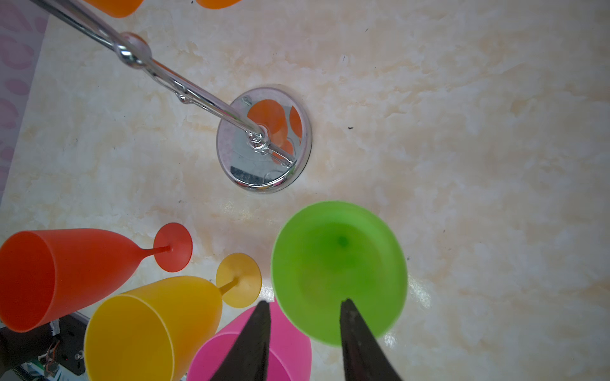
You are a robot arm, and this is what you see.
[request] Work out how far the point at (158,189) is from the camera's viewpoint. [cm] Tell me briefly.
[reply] Roughly 36.2 centimetres.
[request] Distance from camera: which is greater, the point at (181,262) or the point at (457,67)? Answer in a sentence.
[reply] That's the point at (181,262).
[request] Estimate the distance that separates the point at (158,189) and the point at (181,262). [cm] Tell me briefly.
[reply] Around 12.2 centimetres, point to point.
